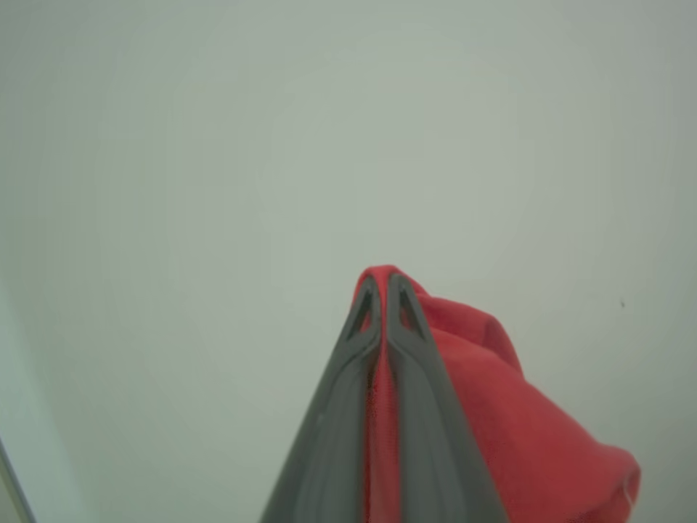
* **the pale wall at <565, 144> depth (from camera):** 15.5in.
* **depth of the spot at <1, 41>:** 22.4in.
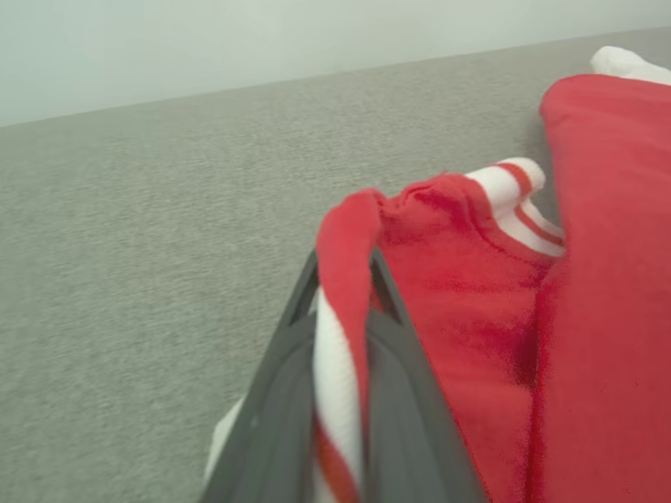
* **the spot at <310, 32> depth (from camera):** 18.2in.
* **depth of the spot at <0, 293>:** 7.4in.
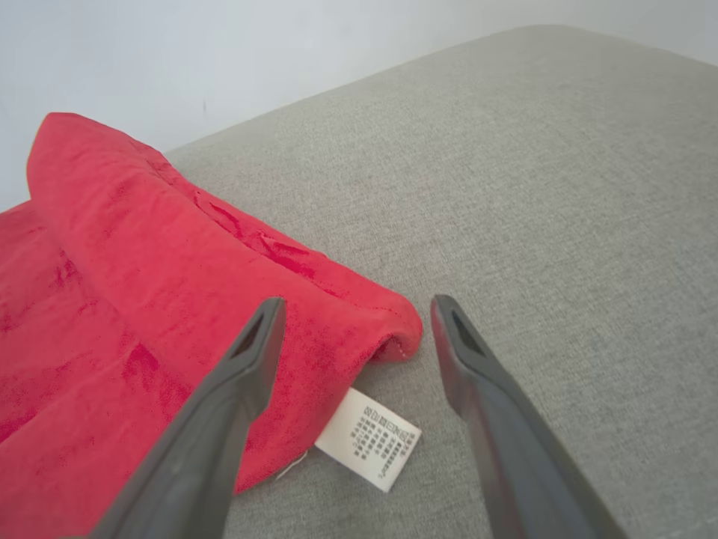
* **the white label at <368, 438> depth (from camera):** 5.2in.
* **depth of the spot at <710, 474>:** 3.8in.
